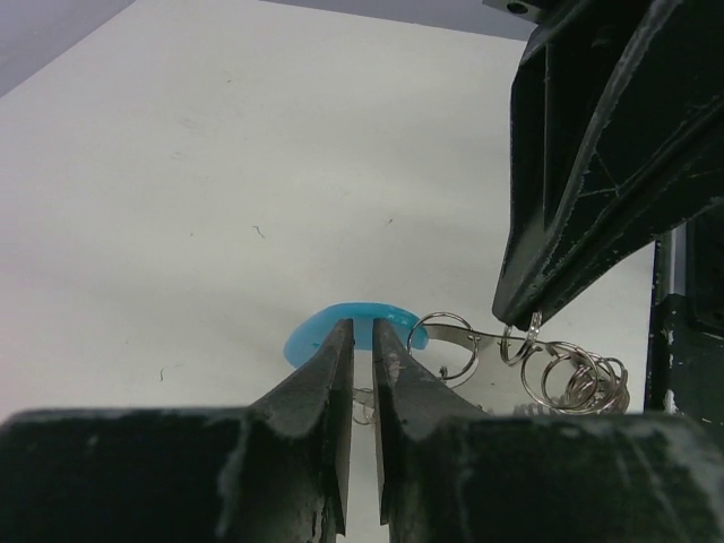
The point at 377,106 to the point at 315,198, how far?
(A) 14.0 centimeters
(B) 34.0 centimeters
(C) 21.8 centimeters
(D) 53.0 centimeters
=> A
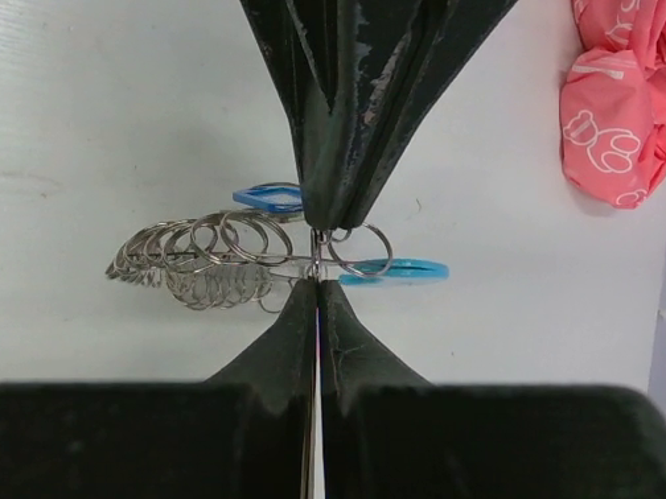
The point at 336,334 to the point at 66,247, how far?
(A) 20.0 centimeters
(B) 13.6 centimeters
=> A
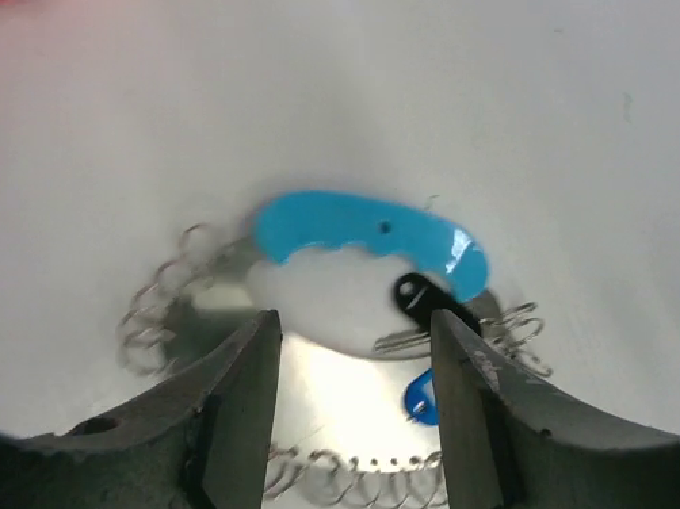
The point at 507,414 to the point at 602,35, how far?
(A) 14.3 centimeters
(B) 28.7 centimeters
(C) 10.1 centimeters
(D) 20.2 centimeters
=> B
